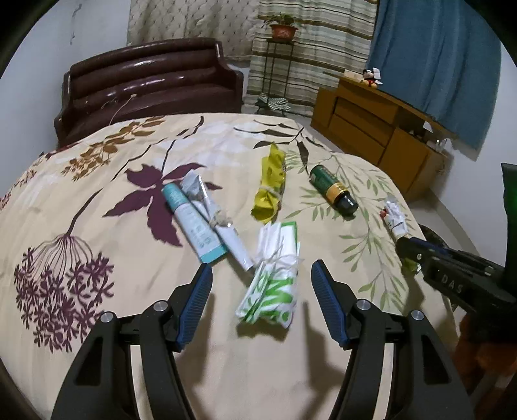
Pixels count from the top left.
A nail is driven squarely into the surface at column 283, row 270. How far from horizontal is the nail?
76 deg.
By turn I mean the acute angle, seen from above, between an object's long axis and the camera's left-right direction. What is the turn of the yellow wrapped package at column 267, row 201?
82 deg.
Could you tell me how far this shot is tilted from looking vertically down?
45 deg.
